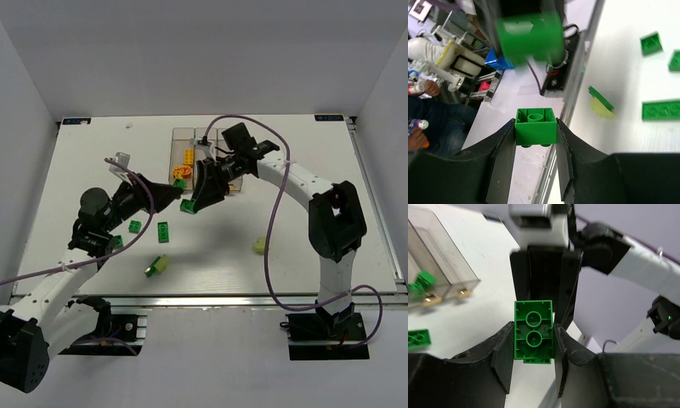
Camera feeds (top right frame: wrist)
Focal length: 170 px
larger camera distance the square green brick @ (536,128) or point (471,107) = point (471,107)
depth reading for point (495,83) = 88.1 centimetres
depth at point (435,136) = 90.5 centimetres
